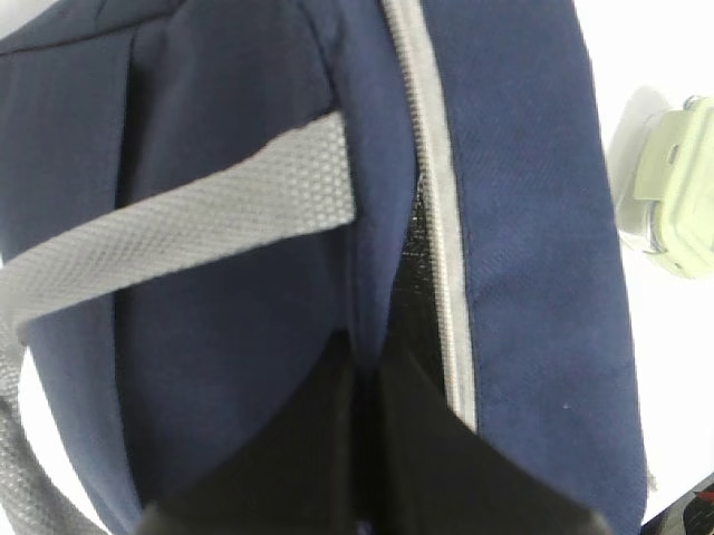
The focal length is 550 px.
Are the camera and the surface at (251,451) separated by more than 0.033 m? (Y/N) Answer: Y.
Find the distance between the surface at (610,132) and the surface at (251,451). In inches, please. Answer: Estimated: 18.6 in.
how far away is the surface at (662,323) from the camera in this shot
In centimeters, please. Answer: Close to 51.2 cm.
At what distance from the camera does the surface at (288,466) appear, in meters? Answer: That's 0.068 m.
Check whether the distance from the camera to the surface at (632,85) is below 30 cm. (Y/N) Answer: N.
